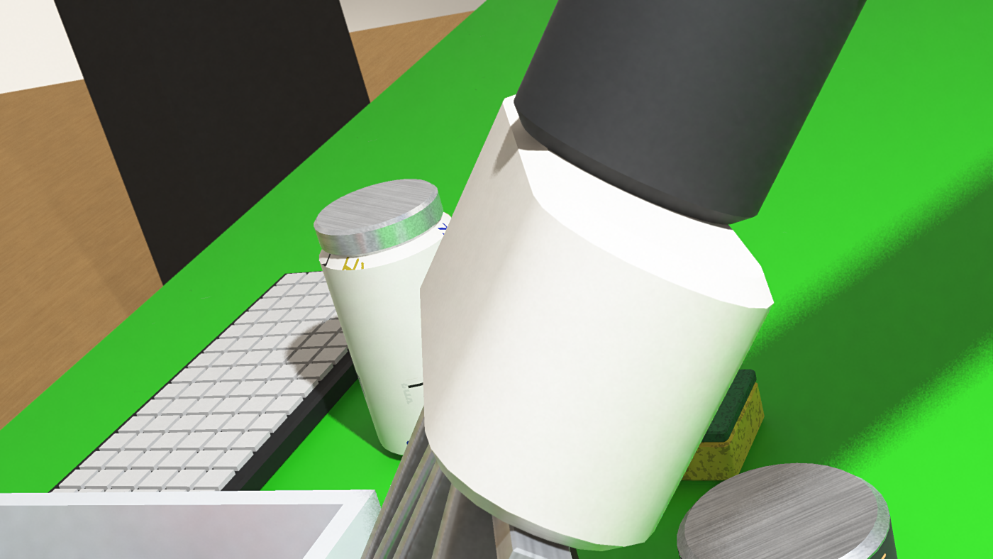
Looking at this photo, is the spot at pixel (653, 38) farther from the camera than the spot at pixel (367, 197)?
No
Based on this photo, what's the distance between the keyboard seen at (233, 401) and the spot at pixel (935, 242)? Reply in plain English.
About 42.4 cm, straight-line.
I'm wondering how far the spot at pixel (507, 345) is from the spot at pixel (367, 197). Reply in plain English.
roughly 52.8 cm
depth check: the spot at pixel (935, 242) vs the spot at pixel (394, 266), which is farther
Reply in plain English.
The farther one is the spot at pixel (935, 242).
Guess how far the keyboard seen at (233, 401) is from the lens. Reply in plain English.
I'd say 84.2 cm.
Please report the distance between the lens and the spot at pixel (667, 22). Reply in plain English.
23.2 cm, roughly.
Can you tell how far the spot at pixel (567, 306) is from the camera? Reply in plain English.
Looks like 21.4 cm.
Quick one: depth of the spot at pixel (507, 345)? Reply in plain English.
About 22.0 cm from the camera.
